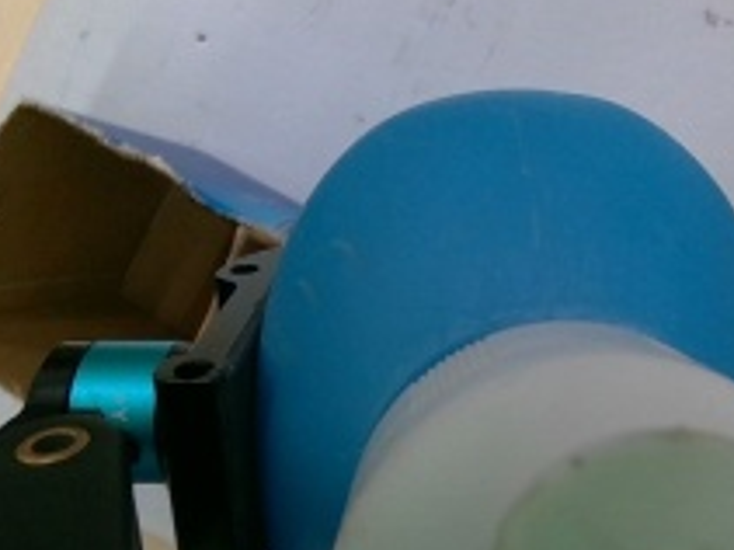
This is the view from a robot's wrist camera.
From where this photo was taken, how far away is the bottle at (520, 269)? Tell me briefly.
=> The bottle at (520, 269) has a depth from the camera of 80 mm.
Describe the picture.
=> A blue bottle with a white cap is seen close up beside a black and teal gripper, with an open cardboard box behind on a pale surface.
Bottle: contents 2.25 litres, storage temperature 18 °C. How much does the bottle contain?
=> The bottle contains 2.25 litres.
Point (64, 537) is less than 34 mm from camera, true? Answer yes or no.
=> No
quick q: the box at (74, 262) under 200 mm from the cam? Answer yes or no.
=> No
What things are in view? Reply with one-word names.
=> bottle, box, gripper
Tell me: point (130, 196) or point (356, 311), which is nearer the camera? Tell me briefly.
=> Between point (356, 311) and point (130, 196), the nearer to the camera turns out to be point (356, 311).
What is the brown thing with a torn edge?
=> An open cardboard box
